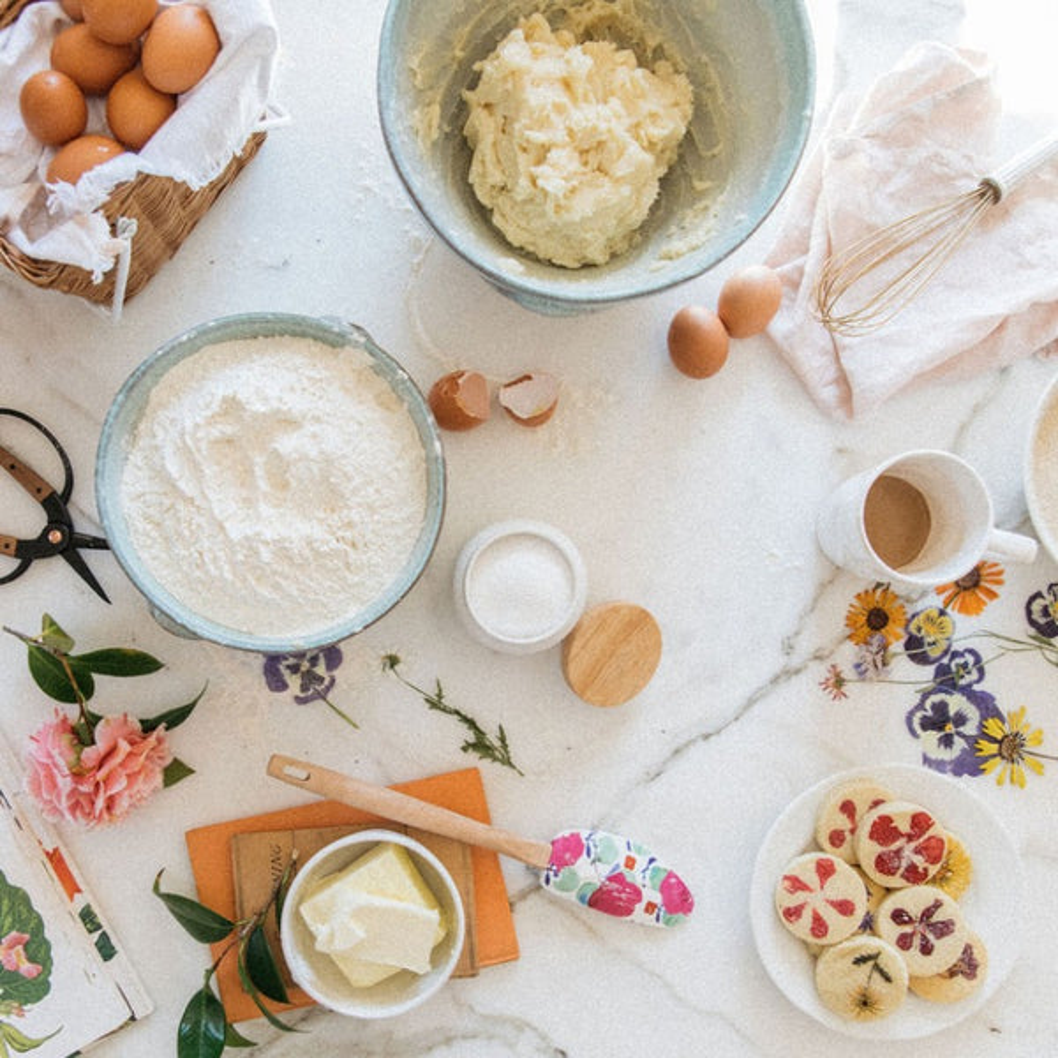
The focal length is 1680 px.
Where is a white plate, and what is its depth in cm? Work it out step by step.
Pixel: (979, 898)
Endpoints: (757, 940), (1018, 859)
Size in pixels = √((1018 − 757)² + (940 − 859)²) = 273 px
Real size ≈ 17.9 cm
Distance from the camera = focal length × real size ÷ size in pixels = 1680 × 17.9 ÷ 273 = 110.2 cm
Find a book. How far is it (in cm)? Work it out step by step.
Pixel: (334, 813)
Endpoints: (196, 887), (496, 859)
Size in pixels = √((496 − 196)² + (887 − 859)²) = 301 px
Real size ≈ 19.7 cm
Distance from the camera = focal length × real size ÷ size in pixels = 1680 × 19.7 ÷ 301 = 110.0 cm
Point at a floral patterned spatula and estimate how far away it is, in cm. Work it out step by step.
Pixel: (558, 859)
Endpoints: (268, 764), (692, 905)
Size in pixels = √((692 − 268)² + (905 − 764)²) = 447 px
Real size ≈ 28.9 cm
Distance from the camera = focal length × real size ÷ size in pixels = 1680 × 28.9 ÷ 447 = 108.6 cm
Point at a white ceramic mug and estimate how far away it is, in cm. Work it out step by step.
Pixel: (916, 522)
Endpoints: (819, 519), (1035, 542)
Size in pixels = √((1035 − 819)² + (542 − 519)²) = 217 px
Real size ≈ 14.0 cm
Distance from the camera = focal length × real size ÷ size in pixels = 1680 × 14.0 ÷ 217 = 108.4 cm
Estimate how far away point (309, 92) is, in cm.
109.7
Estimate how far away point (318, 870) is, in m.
1.07
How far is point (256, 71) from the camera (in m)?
0.98
